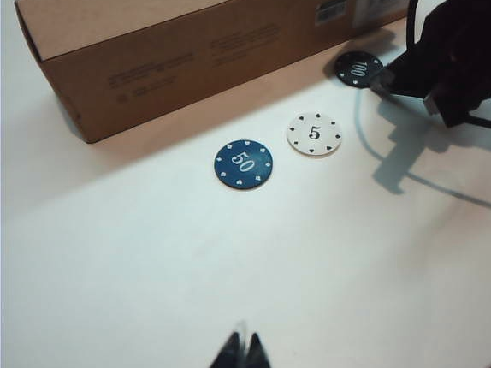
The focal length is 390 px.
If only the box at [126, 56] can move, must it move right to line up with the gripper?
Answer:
yep
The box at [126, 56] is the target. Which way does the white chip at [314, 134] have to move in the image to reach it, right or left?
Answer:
left
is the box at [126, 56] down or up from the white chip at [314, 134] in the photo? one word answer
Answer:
up
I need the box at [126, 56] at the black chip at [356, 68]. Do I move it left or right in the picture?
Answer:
right
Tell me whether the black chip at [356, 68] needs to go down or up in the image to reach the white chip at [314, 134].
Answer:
down
